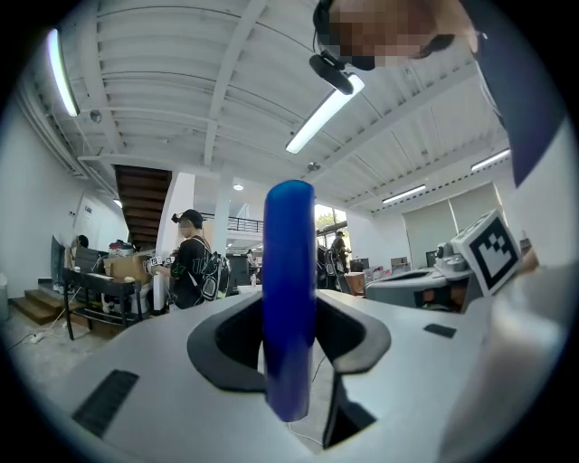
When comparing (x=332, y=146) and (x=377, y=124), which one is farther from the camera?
(x=332, y=146)

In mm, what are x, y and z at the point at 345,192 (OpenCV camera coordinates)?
(1533, -942, 3410)

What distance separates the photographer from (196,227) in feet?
3.596

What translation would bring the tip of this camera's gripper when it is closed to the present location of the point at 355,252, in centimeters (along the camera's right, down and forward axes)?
(276.0, 98.3, 509.4)

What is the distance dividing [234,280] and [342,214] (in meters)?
4.702

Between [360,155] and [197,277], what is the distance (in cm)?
288.0

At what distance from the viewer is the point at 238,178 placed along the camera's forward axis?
2320mm

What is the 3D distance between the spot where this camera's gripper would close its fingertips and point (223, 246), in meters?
2.065

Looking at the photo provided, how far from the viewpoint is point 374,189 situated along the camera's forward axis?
10.484 ft

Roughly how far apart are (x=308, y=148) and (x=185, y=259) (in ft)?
7.224

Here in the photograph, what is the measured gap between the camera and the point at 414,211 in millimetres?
3671

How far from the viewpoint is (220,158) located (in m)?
2.095

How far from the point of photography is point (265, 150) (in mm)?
2015

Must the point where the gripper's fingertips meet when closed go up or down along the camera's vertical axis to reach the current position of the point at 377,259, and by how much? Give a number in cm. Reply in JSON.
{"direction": "down", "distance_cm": 112.8}

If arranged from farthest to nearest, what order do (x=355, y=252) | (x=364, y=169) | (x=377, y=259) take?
(x=355, y=252) → (x=377, y=259) → (x=364, y=169)

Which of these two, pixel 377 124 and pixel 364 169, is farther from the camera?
pixel 364 169

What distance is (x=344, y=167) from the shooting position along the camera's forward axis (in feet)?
8.038

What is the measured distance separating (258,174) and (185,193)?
6.109 ft

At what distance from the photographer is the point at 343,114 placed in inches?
54.18

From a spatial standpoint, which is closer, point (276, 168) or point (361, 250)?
point (276, 168)

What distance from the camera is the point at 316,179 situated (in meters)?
2.495

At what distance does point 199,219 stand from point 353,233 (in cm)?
548.1

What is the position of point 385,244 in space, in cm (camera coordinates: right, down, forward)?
(357.1, 62.4, 431.4)

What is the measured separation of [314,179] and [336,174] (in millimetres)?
578

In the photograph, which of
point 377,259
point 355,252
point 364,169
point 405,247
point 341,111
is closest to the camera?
point 341,111

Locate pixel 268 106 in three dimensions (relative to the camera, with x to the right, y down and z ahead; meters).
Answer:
(-0.227, -1.442, 1.297)

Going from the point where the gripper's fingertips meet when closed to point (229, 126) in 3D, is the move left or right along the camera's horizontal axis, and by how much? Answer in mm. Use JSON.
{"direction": "left", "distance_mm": 742}
